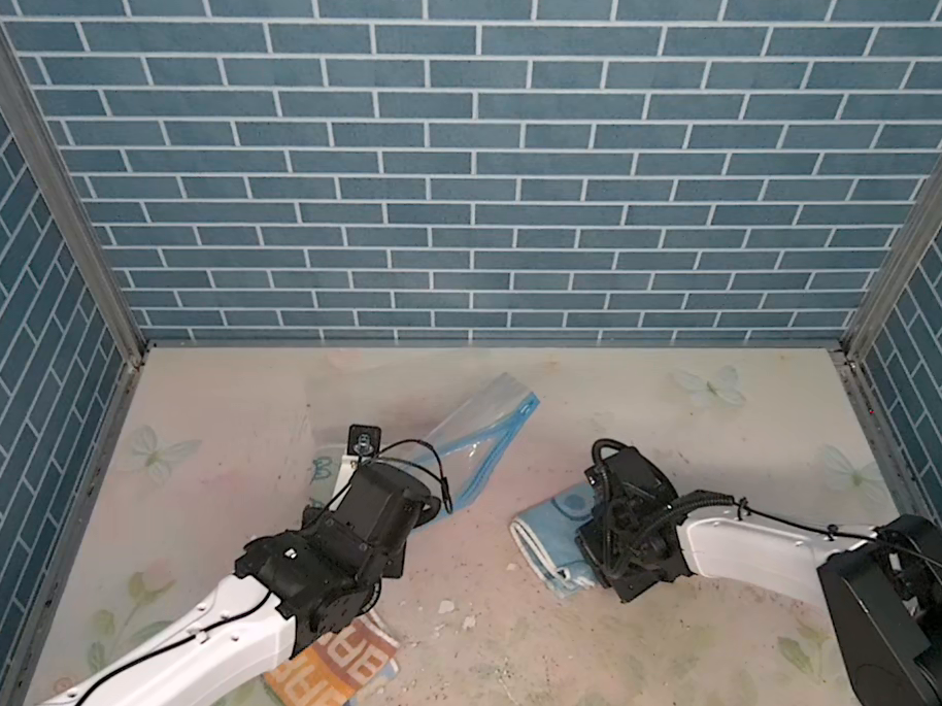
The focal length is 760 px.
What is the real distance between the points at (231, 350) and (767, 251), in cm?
85.4
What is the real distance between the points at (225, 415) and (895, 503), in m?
0.983
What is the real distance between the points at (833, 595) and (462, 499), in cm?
41.2
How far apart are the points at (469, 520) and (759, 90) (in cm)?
66.1
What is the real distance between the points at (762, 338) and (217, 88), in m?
0.918
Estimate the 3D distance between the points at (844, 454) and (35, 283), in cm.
115.2
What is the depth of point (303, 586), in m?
0.556
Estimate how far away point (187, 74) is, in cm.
92.6
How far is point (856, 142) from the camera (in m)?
1.001
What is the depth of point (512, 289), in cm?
118.8
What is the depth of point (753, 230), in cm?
111.0
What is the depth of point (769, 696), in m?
0.883
